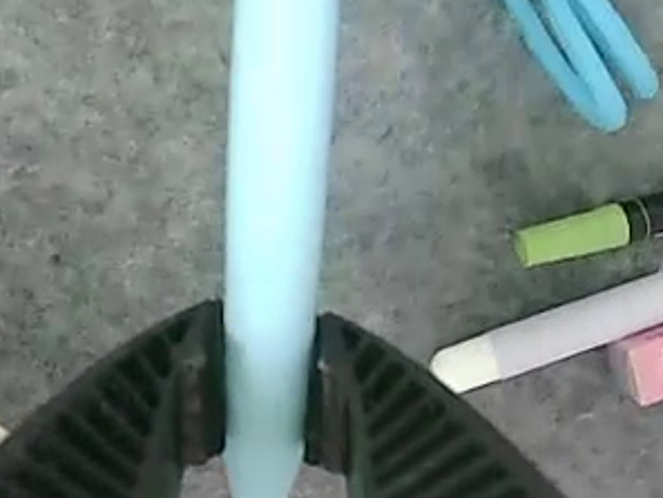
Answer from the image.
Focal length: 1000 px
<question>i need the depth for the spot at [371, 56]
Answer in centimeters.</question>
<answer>22.4 cm</answer>
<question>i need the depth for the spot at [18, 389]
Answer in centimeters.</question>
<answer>23.6 cm</answer>
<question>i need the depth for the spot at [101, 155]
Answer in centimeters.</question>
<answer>22.1 cm</answer>
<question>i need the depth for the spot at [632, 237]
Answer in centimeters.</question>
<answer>23.8 cm</answer>
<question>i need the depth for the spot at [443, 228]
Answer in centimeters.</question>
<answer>24.1 cm</answer>
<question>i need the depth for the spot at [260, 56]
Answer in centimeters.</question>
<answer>10.9 cm</answer>
